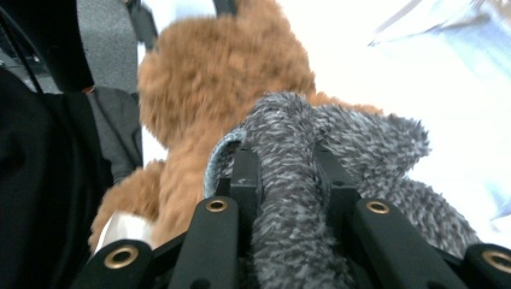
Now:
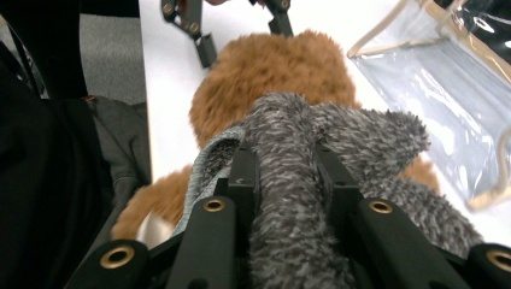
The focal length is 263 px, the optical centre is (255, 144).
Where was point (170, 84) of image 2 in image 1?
hidden
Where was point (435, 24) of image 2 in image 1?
[473, 1]
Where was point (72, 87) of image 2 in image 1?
[77, 75]
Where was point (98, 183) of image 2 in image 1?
[99, 183]
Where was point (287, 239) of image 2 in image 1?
moved
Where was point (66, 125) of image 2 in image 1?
[66, 124]
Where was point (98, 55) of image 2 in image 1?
[110, 31]
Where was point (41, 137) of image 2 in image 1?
[37, 141]
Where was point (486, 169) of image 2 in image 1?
out of view
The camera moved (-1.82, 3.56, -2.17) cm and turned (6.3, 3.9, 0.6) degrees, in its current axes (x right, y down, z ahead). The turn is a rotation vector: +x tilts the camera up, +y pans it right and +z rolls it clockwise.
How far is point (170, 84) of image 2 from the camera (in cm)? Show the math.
In image 1: hidden, so can't triangulate
Estimated depth ≈ 30.9 cm
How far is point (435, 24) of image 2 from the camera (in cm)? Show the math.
In image 1: (473, 1)
Lens distortion: small
Corrected for the turn = (473, 1) rotated by (-6.3, -3.9, -0.6) degrees = (434, 40)
Shift in y = 40 - 24 = 16 px
Pixels from centre = 40 - 144 = -104 px
Depth = (focal length * move down - pixels from centre * move ahead) / shift = (263 * 3.56 - (-104) * (-2.17)) / 16 = (936.28 - 225.68) / 16 = 710.6 / 16 = 44.4 cm
